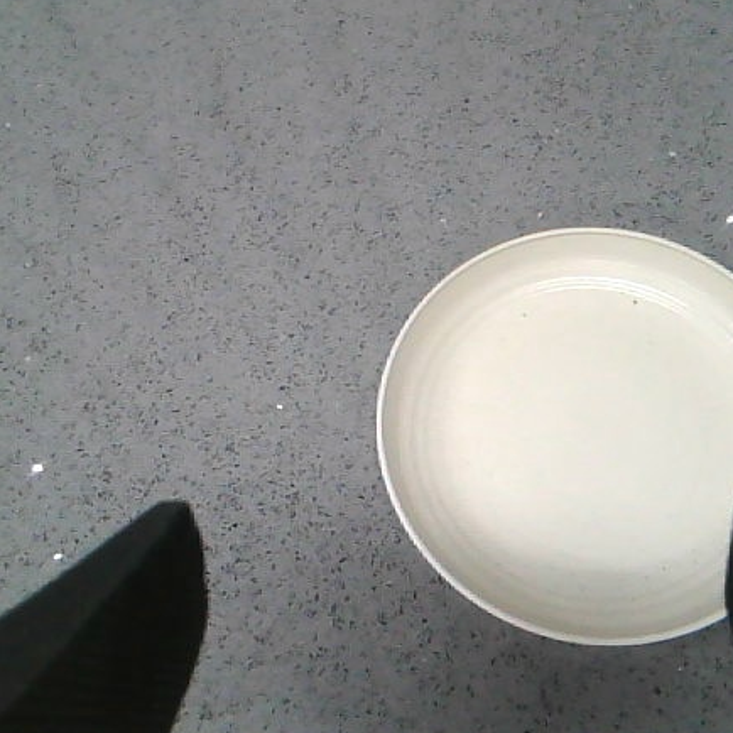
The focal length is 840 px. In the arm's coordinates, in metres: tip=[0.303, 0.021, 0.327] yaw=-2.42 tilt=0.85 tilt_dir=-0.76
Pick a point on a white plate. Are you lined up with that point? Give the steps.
White plate: at (600, 431)
Going straight down, the gripper lands at: (502, 686)
Offset right in the image ≈ 0.046 m
Offset up in the image ≈ 0.106 m
Image right, in the arm's axes = (cos(yaw), sin(yaw)) = (cos(-2.42), sin(-2.42)) = (-0.751, -0.661)
Image up, in the arm's axes = (-sin(yaw), cos(yaw)) = (0.661, -0.751)
Move = offset right × image right + offset up × image up = 0.046 × (-0.751, -0.661) + 0.106 × (0.661, -0.751) = (0.036, -0.110) m
Goal = tip + move = (0.303, 0.021) + (0.036, -0.110) = (0.339, -0.089) m
Distance to move = √(0.036² + (-0.110)²) = 0.116 m
Lined up (within 0.02 m)? 0.116 ≥ 0.02, so no
